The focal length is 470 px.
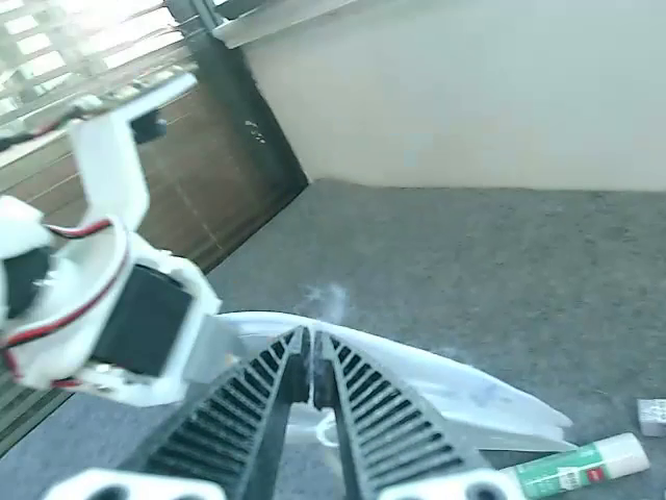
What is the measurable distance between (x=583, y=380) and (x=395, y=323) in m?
0.16

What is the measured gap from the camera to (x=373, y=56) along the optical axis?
21.22 inches

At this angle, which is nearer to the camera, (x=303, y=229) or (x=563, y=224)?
(x=563, y=224)

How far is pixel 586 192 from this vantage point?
17.88 inches

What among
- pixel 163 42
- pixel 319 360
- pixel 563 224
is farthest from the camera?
pixel 163 42

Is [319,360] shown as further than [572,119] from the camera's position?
No

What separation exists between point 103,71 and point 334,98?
11.61 inches

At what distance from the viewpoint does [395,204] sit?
59.7 cm

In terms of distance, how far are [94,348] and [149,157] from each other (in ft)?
1.88

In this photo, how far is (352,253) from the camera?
0.55m

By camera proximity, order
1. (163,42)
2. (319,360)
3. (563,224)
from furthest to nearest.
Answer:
(163,42) → (563,224) → (319,360)

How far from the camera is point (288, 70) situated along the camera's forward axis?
64.6 cm

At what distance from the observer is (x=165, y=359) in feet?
0.51

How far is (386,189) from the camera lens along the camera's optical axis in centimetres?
64.5

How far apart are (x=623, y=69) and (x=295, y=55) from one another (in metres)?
0.39

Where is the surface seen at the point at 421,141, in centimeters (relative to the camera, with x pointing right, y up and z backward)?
(9.5, 13.4, -57.4)

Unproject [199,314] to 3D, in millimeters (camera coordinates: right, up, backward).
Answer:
(-50, -22, -164)

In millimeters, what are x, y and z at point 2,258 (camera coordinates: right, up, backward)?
(-94, -2, -130)

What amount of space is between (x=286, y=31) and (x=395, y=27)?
0.17 m

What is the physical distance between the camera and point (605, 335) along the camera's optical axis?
0.33m

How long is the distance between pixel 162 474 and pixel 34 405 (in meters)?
0.60

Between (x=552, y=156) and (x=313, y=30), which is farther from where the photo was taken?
(x=313, y=30)

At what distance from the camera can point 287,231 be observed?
0.67 meters
